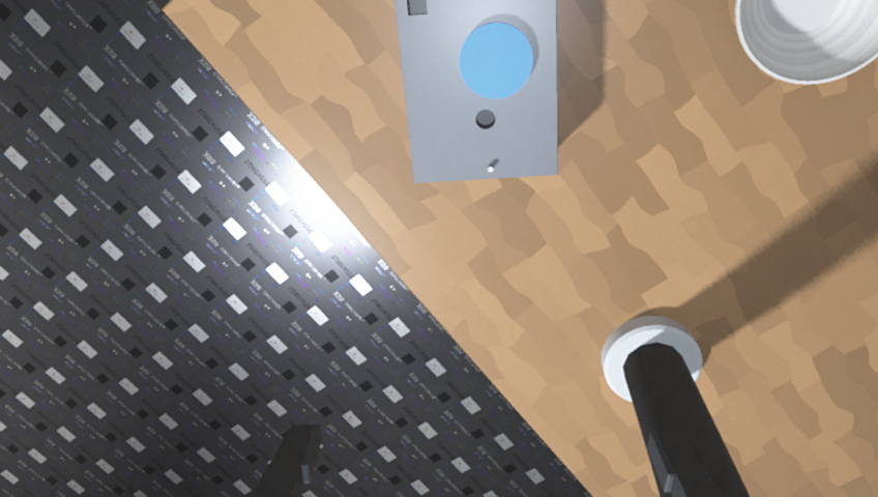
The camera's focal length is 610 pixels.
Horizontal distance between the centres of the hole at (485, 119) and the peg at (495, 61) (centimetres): 4
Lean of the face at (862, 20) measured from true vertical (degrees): 46
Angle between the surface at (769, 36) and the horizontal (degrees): 38
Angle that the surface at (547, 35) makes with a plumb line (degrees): 90
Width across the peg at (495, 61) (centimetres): 5
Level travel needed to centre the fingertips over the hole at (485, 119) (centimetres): 1
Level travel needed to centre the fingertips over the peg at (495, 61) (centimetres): 5
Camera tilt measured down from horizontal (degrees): 65
